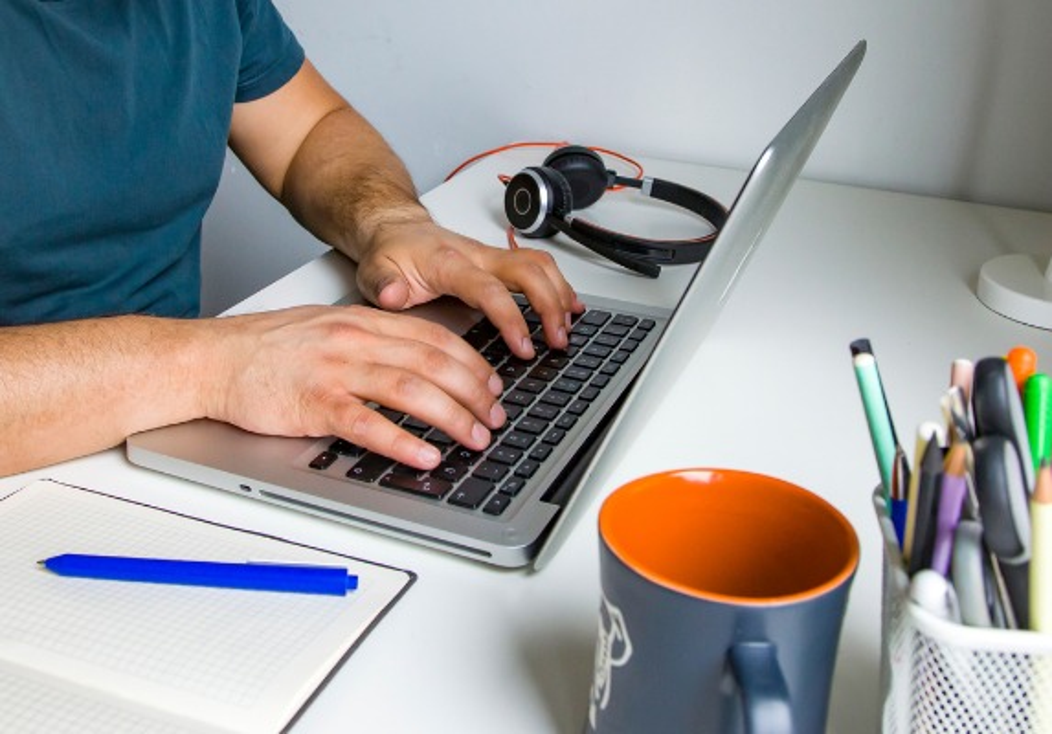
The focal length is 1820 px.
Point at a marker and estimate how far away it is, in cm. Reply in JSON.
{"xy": [206, 573], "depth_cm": 83.3}
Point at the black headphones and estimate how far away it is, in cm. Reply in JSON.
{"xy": [582, 189], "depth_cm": 132.7}
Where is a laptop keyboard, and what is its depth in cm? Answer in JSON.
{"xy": [526, 404], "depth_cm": 99.5}
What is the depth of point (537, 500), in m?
0.892
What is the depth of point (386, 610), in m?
0.828
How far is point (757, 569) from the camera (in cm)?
74.5
